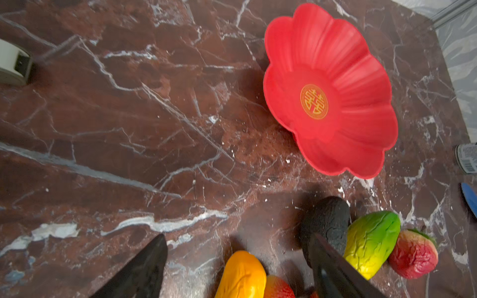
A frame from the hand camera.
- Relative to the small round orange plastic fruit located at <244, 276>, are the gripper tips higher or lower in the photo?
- higher
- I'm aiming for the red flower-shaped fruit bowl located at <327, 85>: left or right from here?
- right
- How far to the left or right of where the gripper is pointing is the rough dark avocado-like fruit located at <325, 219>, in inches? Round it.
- 4 in to the right
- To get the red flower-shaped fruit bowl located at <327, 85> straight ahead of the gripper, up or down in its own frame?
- up
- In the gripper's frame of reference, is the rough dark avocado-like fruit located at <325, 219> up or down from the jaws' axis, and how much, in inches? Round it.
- 3 in down
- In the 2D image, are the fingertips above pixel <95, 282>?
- yes
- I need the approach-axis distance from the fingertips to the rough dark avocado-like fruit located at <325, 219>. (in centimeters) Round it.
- 8 cm
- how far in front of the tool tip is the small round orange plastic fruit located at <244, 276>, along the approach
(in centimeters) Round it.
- 3 cm
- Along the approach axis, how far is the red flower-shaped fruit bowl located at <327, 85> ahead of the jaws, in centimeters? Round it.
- 26 cm
